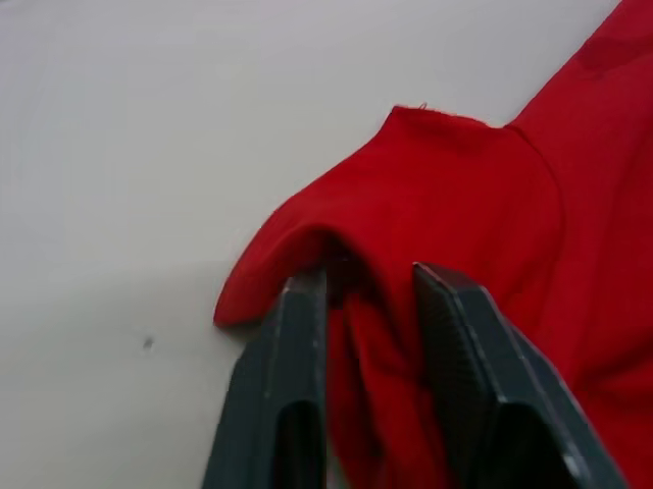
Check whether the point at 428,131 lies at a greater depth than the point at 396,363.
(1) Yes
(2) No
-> 1
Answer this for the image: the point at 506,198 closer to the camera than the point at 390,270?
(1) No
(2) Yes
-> 1
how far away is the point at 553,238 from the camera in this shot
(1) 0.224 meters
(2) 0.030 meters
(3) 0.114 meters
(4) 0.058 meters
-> 3
